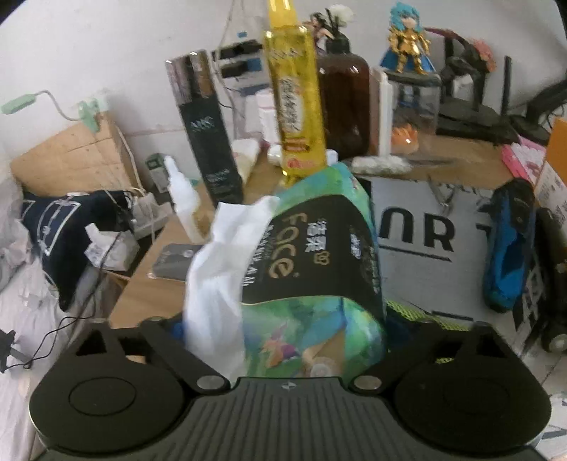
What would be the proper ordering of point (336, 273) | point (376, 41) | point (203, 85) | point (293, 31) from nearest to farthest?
point (336, 273) < point (293, 31) < point (203, 85) < point (376, 41)

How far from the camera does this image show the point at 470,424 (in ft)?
0.116

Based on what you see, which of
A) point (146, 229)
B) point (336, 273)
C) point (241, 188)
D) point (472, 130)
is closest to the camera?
point (336, 273)

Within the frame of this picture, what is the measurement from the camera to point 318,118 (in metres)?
0.212

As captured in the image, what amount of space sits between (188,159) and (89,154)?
0.418 meters

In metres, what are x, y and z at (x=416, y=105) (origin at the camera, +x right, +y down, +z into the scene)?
(0.149, -0.162, 0.257)

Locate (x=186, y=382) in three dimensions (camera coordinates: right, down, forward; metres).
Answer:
(-0.027, 0.036, 0.057)

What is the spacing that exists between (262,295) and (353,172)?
0.740 ft

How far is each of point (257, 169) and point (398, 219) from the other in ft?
0.619

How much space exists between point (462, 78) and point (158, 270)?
55.8 centimetres

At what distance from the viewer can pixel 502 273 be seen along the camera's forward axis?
0.140 metres

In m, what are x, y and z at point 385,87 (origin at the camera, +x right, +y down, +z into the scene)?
(0.103, -0.169, 0.239)

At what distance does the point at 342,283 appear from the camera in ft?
0.311

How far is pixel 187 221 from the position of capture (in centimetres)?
22.7

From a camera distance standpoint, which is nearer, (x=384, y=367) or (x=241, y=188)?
(x=384, y=367)

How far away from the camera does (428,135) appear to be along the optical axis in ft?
0.955

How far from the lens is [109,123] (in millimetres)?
623

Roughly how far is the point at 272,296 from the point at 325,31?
0.402m

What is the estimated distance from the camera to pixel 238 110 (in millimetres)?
427

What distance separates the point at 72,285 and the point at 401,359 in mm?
872

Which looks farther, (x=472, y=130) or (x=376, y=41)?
(x=376, y=41)

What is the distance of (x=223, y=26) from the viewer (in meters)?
0.414

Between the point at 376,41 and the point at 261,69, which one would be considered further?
the point at 261,69
